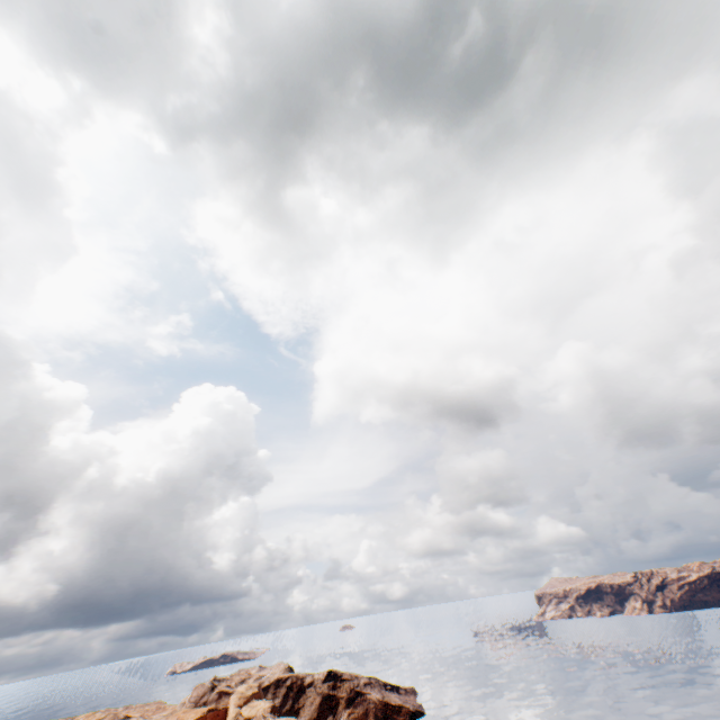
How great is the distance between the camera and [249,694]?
75562mm

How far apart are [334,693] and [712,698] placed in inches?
2806

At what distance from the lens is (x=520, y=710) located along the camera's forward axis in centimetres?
7131

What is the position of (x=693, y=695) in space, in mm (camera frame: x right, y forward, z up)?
(60806, 65625, -61216)

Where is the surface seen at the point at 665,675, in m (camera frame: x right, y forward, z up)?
(66.07, 77.88, -68.26)

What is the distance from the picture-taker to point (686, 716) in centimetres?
5853

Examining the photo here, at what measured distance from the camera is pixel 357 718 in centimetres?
7575

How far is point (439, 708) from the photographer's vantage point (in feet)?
261

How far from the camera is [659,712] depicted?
201 feet

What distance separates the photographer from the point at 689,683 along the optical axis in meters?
71.6

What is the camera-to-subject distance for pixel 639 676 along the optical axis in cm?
7962

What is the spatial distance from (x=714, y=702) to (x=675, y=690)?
9.09 metres

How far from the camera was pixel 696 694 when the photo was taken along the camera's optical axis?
65875 mm

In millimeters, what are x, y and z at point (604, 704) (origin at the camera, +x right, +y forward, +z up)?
(46049, 67750, -64892)
